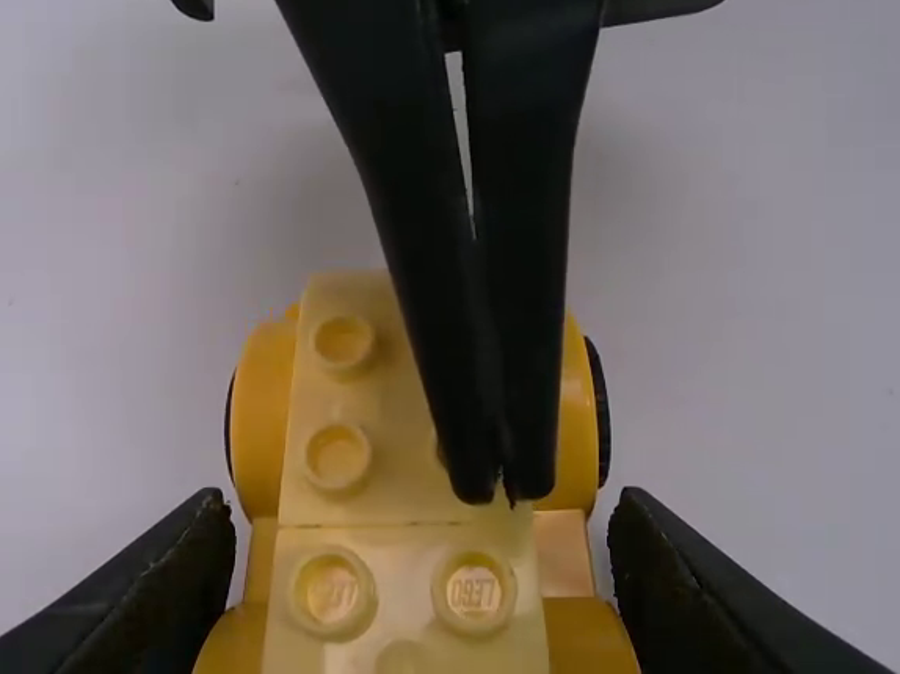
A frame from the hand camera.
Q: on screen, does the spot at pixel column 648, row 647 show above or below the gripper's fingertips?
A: below
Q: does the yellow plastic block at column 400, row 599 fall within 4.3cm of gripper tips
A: yes
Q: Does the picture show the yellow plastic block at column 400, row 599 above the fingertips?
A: no
